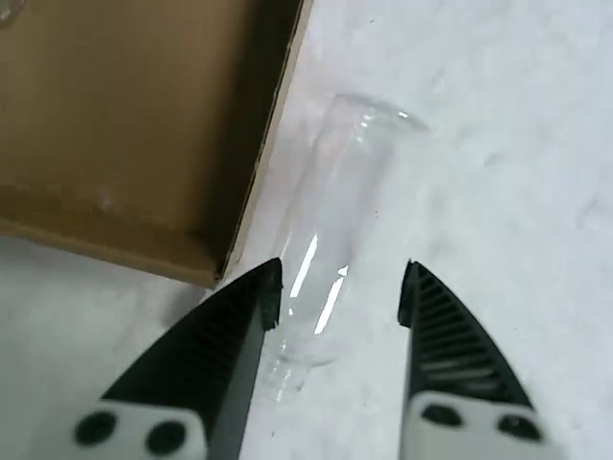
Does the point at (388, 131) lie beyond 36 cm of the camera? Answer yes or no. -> no
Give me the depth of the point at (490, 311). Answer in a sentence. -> The camera is 19 cm from the point at (490, 311).
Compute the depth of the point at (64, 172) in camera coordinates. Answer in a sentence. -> It's 18 cm away.
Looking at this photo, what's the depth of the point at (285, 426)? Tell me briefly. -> Around 19 cm.
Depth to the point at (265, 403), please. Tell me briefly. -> Estimated at 19 cm.
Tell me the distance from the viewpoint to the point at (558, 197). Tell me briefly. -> 19 cm from the camera.
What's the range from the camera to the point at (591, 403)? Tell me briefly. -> 19 cm, roughly.
